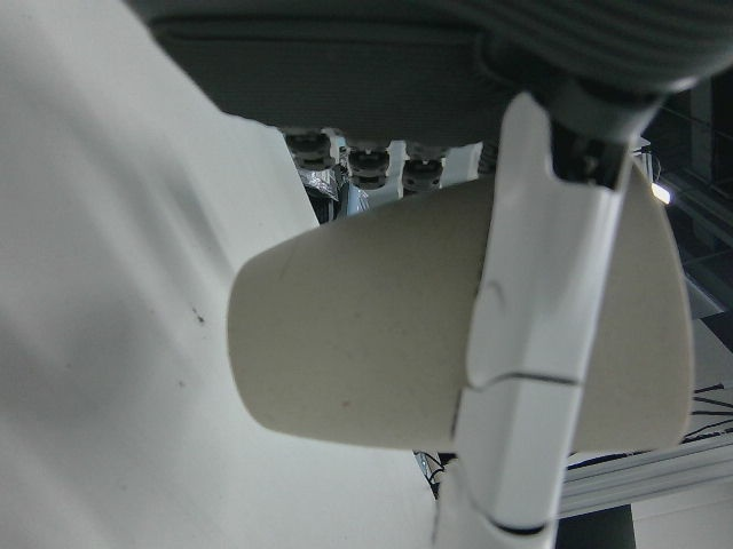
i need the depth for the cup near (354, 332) 11.3 cm
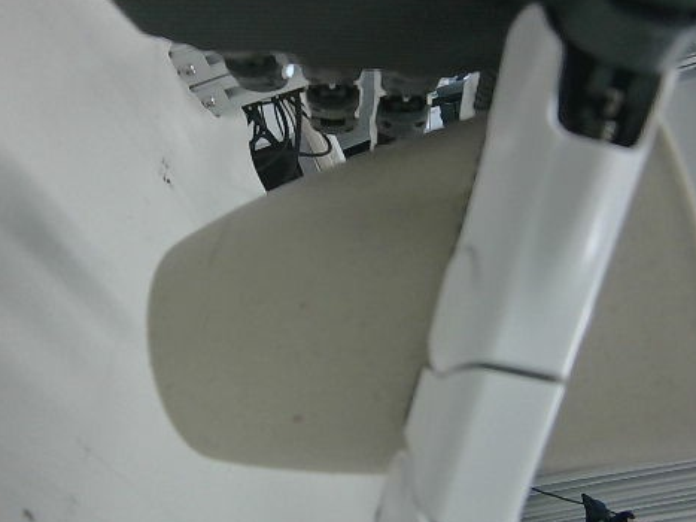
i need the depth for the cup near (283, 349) 11.7 cm
